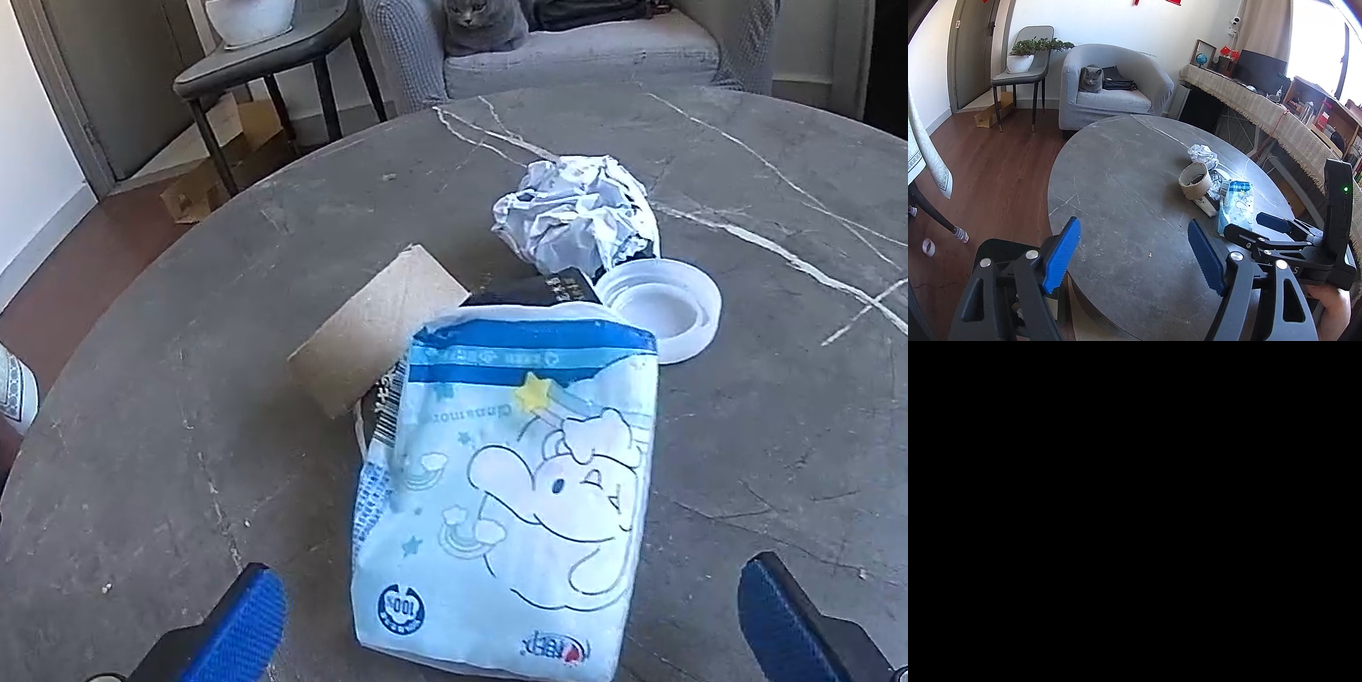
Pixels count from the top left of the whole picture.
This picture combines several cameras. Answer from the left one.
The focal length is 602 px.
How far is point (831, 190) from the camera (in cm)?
23.2
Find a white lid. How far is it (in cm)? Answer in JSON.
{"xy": [663, 310], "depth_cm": 18.7}
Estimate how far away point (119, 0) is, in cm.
168.4
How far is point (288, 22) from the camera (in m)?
1.172
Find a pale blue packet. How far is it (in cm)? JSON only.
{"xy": [512, 496], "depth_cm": 11.5}
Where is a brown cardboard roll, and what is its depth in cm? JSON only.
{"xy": [380, 330], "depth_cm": 15.2}
